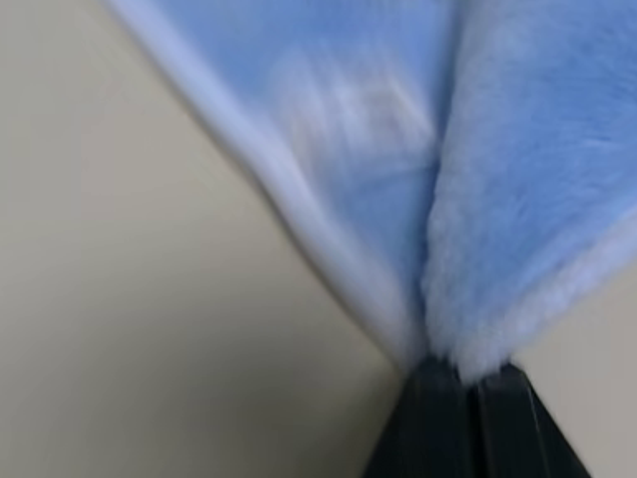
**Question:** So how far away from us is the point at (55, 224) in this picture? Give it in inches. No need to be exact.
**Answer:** 6 inches.

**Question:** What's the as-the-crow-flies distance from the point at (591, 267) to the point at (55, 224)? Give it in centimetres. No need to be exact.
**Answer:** 12 centimetres.

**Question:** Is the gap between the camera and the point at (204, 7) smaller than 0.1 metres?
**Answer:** No.

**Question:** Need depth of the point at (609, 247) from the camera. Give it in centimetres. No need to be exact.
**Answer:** 12 centimetres.

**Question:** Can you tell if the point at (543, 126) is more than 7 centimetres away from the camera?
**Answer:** Yes.

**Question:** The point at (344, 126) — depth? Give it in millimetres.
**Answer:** 139 millimetres.

